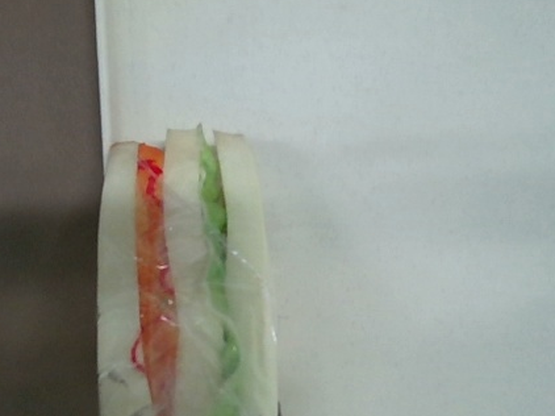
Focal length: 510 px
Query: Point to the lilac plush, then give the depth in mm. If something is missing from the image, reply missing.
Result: missing
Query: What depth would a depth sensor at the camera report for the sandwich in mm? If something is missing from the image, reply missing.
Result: 113
